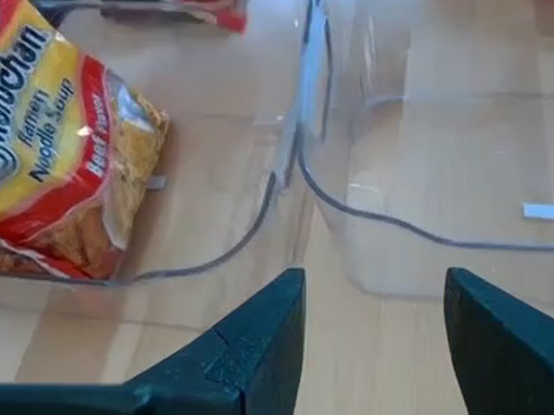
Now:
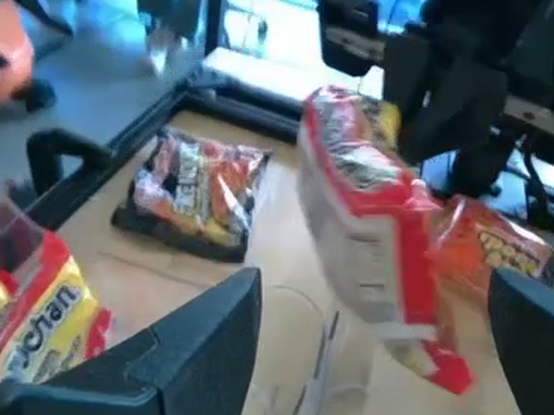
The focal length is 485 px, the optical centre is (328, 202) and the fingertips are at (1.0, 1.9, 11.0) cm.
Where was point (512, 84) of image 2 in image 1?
out of view
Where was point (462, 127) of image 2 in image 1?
out of view
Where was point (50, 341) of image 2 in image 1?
[32, 81]
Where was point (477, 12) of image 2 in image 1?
out of view
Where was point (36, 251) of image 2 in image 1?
out of view
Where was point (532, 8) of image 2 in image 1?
out of view
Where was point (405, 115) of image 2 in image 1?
out of view
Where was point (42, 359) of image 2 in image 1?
[30, 97]
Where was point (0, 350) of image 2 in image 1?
out of view
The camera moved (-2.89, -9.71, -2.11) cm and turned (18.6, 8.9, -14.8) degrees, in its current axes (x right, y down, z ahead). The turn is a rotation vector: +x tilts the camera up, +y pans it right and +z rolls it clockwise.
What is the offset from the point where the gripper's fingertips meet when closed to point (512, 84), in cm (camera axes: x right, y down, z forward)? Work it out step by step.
Match in image 1: out of view, so can't triangulate
Depth ≈ 27.3 cm
Right of the camera ≈ 10.5 cm
Down from the camera ≈ -6.7 cm
Offset = (right, down, depth) − fingertips = (10.5, -6.7, 27.3) − (1.0, 1.9, 11.0) = (9.5, -8.6, 16.3) cm
Between the fingers? no
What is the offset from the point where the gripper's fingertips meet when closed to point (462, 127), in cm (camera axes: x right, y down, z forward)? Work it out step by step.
Match in image 1: out of view, so can't triangulate
Depth ≈ 26.9 cm
Right of the camera = (x − centre x) × depth / focal length = (462 − 328) × 26.9 / 485 = 7.4 cm
Down from the camera = (y − centre y) × depth / focal length = (127 − 202) × 26.9 / 485 = -4.2 cm
Offset = (right, down, depth) − fingertips = (7.4, -4.2, 26.9) − (1.0, 1.9, 11.0) = (6.4, -6.1, 15.9) cm
Between the fingers? no
